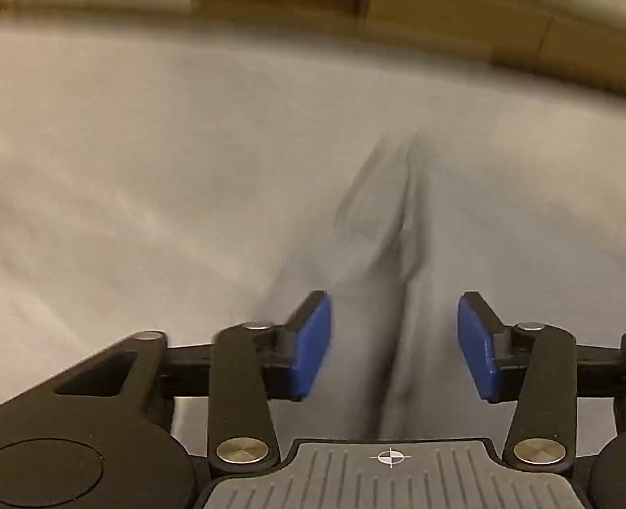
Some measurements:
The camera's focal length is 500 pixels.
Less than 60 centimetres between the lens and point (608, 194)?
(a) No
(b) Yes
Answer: (b)
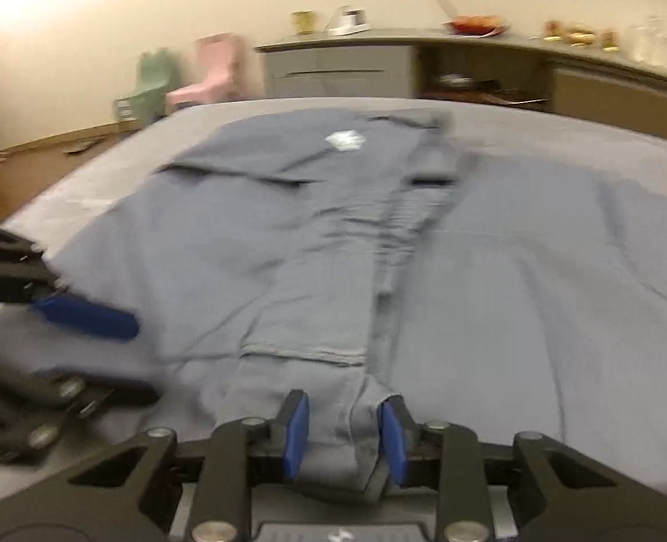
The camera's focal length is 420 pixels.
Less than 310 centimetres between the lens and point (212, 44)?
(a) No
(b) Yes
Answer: (b)
